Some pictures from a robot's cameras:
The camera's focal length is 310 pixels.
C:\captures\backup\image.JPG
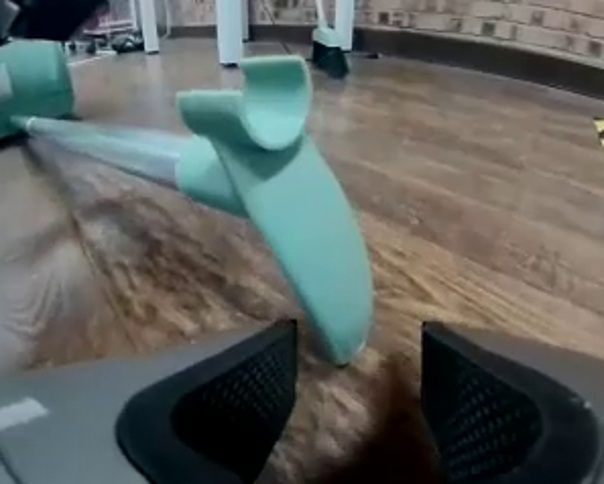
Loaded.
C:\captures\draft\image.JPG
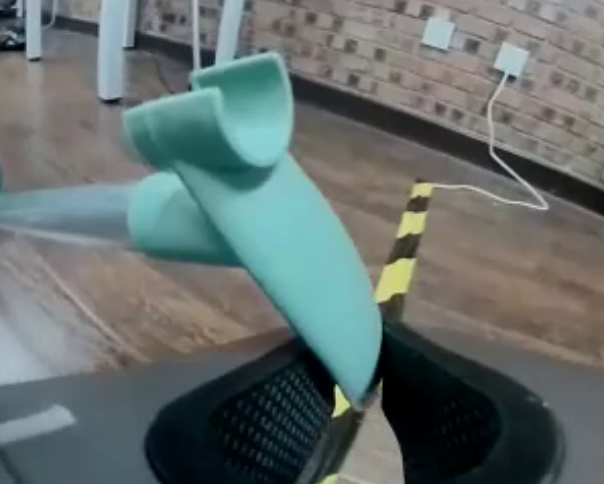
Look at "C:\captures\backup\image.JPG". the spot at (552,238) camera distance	0.18 m.
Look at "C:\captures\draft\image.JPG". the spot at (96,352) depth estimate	0.31 m.
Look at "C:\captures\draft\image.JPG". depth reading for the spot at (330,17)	0.89 m.
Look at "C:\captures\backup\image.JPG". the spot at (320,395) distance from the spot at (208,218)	0.15 m.
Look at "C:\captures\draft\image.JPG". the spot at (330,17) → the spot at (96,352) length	1.12 m.
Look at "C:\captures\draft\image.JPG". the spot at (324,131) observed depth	0.90 m.
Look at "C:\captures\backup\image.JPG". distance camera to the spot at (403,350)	0.14 m.
